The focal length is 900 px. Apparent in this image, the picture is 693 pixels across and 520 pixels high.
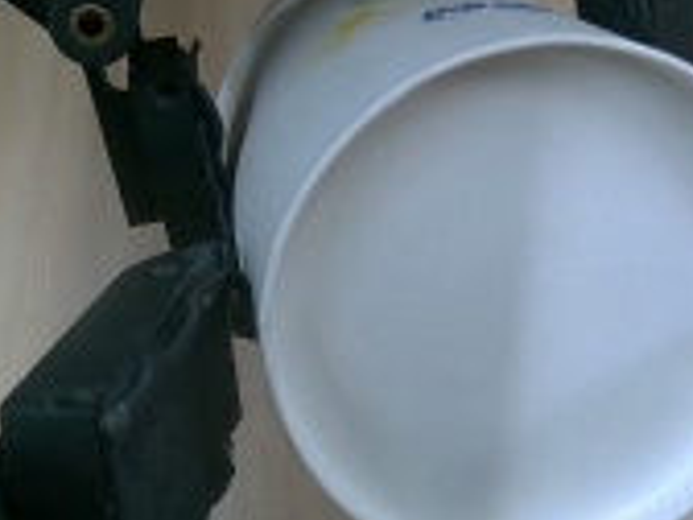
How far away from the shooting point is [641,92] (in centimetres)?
7.4

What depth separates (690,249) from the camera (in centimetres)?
7.9

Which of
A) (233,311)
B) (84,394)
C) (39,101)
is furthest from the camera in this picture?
(39,101)

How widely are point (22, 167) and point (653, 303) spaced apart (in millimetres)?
215

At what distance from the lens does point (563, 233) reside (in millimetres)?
79

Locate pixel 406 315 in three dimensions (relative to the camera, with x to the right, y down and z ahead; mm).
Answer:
(6, 5, 81)

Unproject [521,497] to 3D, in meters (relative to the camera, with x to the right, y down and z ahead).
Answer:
(0.017, 0.023, 0.086)

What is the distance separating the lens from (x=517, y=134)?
7.6cm

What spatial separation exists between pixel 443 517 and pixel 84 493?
3.5cm

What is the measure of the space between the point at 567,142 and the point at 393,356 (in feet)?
0.081

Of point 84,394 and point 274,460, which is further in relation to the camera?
point 274,460

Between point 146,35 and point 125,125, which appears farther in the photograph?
point 146,35

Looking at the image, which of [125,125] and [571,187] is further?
[125,125]

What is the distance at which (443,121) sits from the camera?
0.076 metres

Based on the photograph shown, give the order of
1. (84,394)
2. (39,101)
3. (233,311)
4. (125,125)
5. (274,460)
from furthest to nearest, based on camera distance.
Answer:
(39,101), (274,460), (125,125), (233,311), (84,394)

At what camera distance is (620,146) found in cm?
7.6

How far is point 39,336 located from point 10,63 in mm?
97

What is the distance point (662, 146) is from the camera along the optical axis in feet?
0.249

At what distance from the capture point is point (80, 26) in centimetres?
11.3

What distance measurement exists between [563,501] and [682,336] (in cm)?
2.0

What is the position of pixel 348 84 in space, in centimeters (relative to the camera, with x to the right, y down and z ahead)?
(0.0, -1.6, 8.2)

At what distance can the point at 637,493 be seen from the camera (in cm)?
8.6
